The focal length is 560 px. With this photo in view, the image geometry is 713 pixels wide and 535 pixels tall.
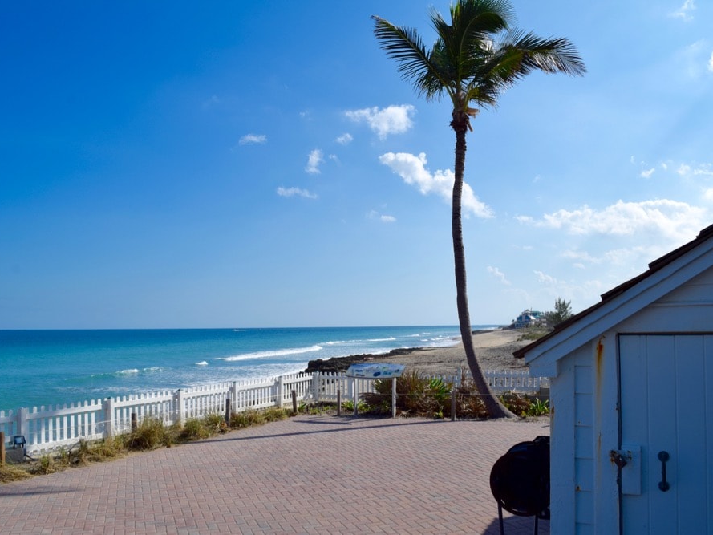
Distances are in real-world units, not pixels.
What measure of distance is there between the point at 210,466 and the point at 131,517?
9.32ft

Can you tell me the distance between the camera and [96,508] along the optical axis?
7625 mm

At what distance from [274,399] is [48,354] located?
63115mm

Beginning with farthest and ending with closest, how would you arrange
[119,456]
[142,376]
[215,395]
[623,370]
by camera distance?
[142,376] > [215,395] > [119,456] > [623,370]

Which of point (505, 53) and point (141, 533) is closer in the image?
point (141, 533)

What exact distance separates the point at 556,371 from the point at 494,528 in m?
3.00

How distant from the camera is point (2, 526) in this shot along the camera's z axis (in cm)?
695

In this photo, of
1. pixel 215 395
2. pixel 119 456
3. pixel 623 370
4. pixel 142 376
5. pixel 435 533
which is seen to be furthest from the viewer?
pixel 142 376

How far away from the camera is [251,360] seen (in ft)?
193

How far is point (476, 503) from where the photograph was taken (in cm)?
770

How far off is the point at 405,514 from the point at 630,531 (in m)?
3.37

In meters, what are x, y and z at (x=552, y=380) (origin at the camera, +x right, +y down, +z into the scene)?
(1.68, 0.97, 4.81)

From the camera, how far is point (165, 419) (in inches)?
508

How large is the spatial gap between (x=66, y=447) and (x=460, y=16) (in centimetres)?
1311

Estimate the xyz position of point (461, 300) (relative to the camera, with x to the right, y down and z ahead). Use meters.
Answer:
(2.89, 0.90, 15.45)

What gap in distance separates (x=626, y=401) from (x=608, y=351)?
1.35 feet

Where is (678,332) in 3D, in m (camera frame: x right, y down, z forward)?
(2.49, 0.50, 4.33)

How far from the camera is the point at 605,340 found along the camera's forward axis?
15.1 feet

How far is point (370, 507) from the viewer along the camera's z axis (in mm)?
7549

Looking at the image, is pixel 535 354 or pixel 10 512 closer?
pixel 535 354

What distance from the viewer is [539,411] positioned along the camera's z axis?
603 inches

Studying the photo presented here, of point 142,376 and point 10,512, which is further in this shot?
point 142,376

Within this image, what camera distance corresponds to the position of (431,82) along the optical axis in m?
15.2
